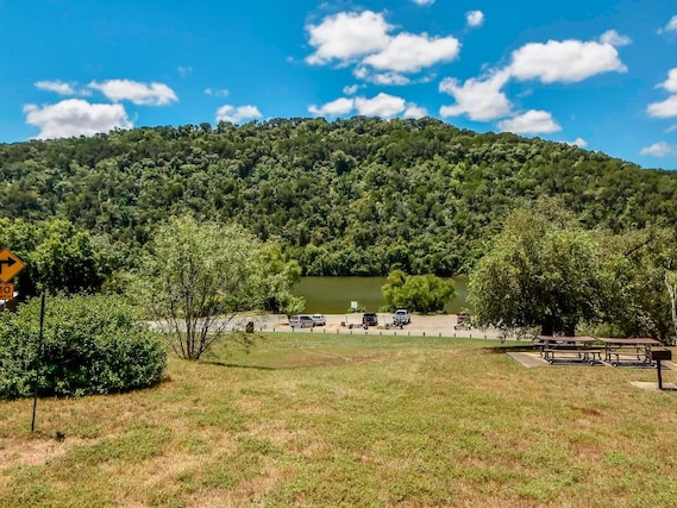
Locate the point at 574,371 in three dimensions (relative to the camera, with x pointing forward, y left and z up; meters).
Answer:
(12.84, -6.46, -3.23)

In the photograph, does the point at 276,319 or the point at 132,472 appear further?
the point at 276,319

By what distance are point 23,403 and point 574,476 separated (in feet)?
29.7

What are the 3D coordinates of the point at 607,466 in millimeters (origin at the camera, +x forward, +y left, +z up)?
(6533, -3758, -2977)

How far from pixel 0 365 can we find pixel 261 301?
949 centimetres

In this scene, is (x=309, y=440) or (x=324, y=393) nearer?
(x=309, y=440)

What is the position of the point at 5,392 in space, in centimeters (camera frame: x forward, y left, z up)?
(888, 615, -255)

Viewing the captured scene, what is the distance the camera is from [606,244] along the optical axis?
84.5 ft

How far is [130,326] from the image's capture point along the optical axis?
10.7 m

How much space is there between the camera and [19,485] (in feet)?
18.6

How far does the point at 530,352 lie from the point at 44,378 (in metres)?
14.5

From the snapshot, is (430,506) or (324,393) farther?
(324,393)

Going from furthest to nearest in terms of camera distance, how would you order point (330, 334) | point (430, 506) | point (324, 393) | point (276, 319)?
point (276, 319) → point (330, 334) → point (324, 393) → point (430, 506)

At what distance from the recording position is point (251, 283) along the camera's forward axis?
1723 cm

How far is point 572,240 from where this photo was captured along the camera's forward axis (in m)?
18.4

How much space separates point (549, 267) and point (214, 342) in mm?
13084

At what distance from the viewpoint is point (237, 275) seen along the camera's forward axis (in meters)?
17.0

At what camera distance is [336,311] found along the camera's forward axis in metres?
66.5

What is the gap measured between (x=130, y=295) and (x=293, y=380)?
7.91 m

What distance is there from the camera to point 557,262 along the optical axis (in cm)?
1826

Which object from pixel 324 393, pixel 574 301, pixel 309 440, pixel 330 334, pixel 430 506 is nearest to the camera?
pixel 430 506

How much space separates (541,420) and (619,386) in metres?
4.08

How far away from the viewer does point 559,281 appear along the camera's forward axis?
715 inches
